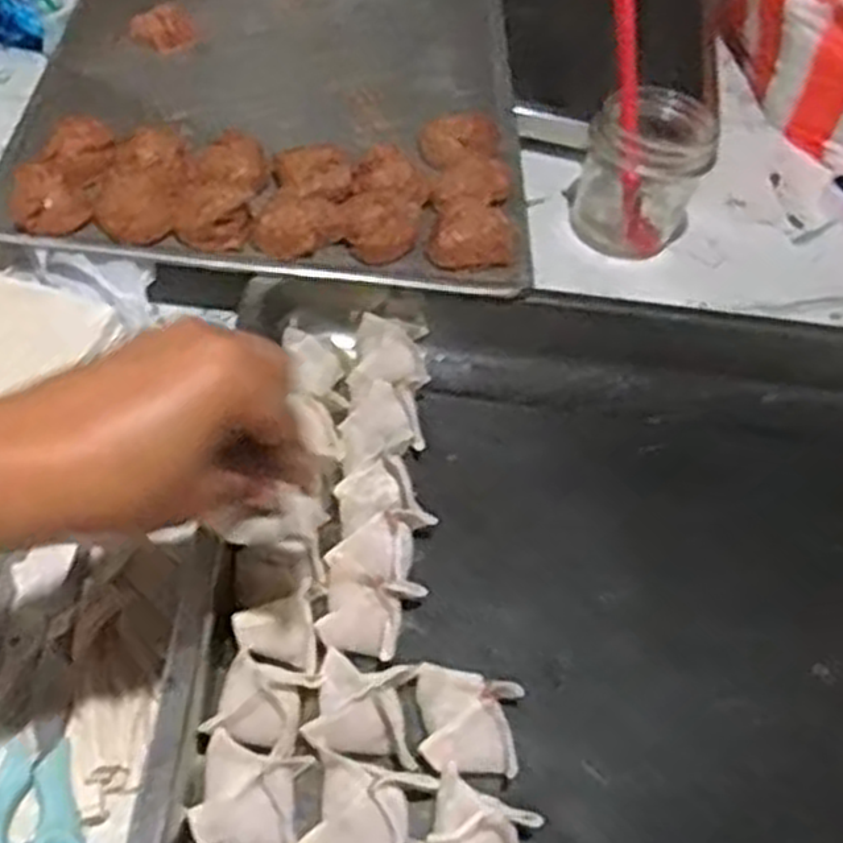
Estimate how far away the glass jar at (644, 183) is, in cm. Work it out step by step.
Edge pixels: (666, 88), (621, 258)
Actual size ~ 11.9 cm
Size in pixels = sqrt((666 - 621)**2 + (258 - 88)**2) = 176 px
Focal length ~ 1010 px
Depth = focal length * actual size / size in pixels = 1010 * 11.9 / 176 = 68.3 cm
